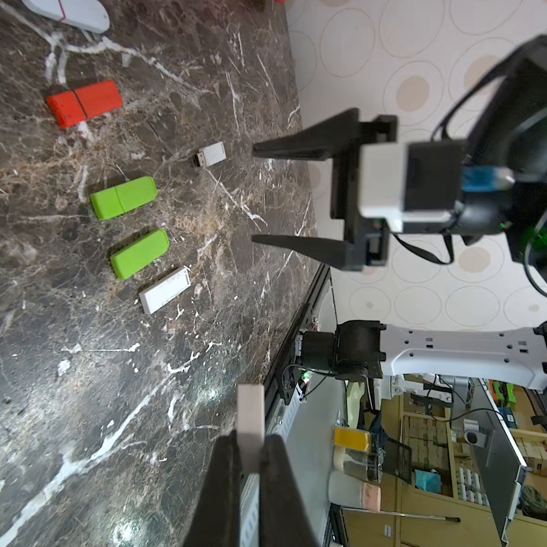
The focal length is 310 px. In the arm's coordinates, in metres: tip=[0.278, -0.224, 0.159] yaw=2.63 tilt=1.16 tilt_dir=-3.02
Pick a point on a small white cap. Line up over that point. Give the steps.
Small white cap: at (250, 411)
Going straight down, the gripper lands at: (1, 391)
Gap right in the image ≈ -0.005 m, after correcting for the viewing angle (in raw pixels, the point is right of the landing spot)
Gap up in the image ≈ 0.013 m, after correcting for the viewing angle (in raw pixels, the point is below the landing spot)
Image right, in the arm's axes = (cos(yaw), sin(yaw)) = (cos(2.63), sin(2.63)) = (-0.872, 0.490)
Image up, in the arm's axes = (-sin(yaw), cos(yaw)) = (-0.490, -0.872)
Move = gap right * image right + gap up * image up = -0.005 * (-0.872, 0.490) + 0.013 * (-0.490, -0.872) = (-0.002, -0.014) m
Goal = tip + move = (0.278, -0.224) + (-0.002, -0.014) = (0.276, -0.238) m
Length of the move = sqrt((-0.002)^2 + (-0.014)^2) = 0.014 m
Lined up before the move (within 0.02 m)? 0.014 < 0.02, so yes
